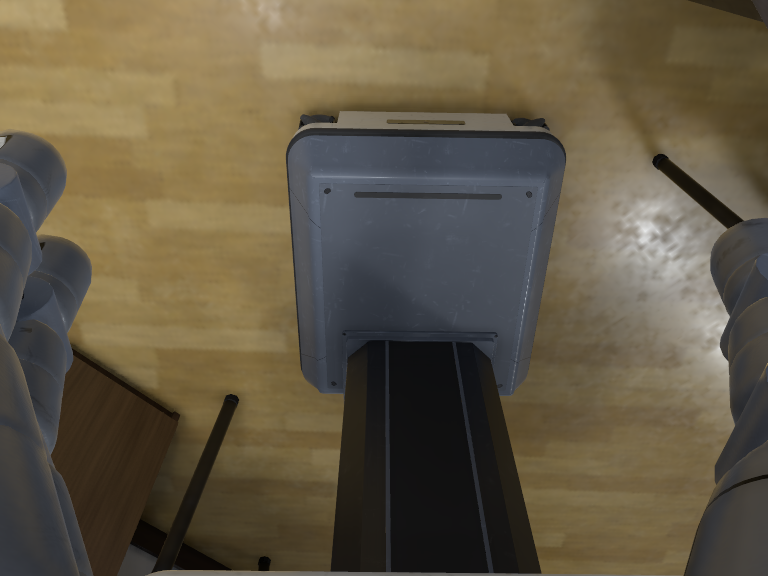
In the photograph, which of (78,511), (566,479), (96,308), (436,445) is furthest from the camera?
(566,479)

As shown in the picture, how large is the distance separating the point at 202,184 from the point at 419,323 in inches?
21.47

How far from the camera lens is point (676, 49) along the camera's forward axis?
1.131 meters

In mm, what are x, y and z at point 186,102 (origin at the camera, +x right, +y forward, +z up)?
(-385, 1183, 361)

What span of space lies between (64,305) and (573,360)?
1.509 metres

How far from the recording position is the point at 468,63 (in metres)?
1.145

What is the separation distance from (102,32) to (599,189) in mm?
1019

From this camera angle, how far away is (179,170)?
4.122 feet

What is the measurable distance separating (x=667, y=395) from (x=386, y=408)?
94.8 centimetres

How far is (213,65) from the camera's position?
1.147m

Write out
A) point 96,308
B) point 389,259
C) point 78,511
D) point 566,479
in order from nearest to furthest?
1. point 389,259
2. point 78,511
3. point 96,308
4. point 566,479

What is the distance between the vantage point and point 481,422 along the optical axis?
3.155 ft

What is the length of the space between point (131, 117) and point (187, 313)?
46.8cm

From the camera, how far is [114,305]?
4.699ft

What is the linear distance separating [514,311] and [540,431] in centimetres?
64.9

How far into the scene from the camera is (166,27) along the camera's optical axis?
1.112 metres

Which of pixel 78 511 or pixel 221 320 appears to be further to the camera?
pixel 221 320

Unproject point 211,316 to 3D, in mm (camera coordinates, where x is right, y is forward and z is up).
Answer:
(-411, 1449, -68)

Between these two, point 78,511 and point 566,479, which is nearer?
point 78,511

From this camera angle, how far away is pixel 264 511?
1820 mm

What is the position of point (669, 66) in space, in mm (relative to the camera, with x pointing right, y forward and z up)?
(539, 1147, 418)

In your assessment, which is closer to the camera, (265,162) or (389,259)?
(389,259)

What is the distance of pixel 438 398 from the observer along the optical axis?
1.007m
